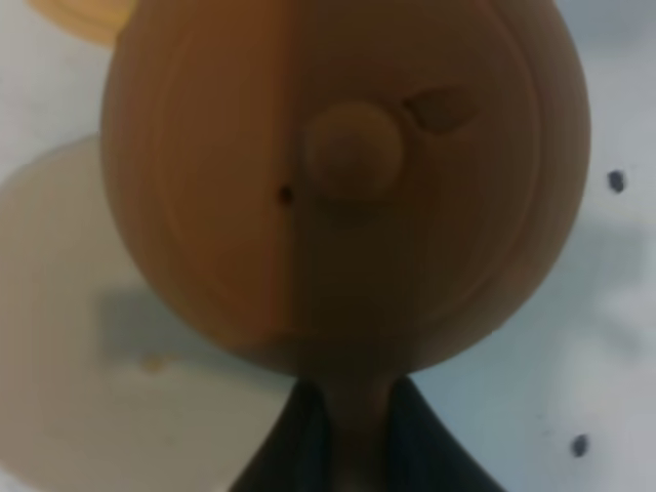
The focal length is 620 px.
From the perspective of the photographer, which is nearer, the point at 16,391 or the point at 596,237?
the point at 16,391

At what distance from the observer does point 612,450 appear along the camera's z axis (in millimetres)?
247

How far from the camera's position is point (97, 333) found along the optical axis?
17.9 centimetres

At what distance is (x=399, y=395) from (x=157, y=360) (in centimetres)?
10.1

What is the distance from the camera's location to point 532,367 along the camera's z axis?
23.1 cm

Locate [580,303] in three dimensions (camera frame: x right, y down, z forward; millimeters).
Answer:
(93, 21, 234)

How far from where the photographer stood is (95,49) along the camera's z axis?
0.564 ft

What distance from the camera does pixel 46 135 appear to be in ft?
0.557

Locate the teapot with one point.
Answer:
[343,185]

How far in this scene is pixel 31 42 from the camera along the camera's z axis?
0.168m

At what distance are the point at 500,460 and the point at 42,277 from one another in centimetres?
16.8

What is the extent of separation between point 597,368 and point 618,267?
0.039 m

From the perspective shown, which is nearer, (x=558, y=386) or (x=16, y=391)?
(x=16, y=391)

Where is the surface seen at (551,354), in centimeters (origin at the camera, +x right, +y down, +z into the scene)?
(8.2, 3.9, 23.2)

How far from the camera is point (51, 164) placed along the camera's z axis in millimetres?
170

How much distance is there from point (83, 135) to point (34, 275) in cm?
4.0

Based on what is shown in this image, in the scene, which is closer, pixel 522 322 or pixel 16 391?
pixel 16 391

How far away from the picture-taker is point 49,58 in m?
0.170
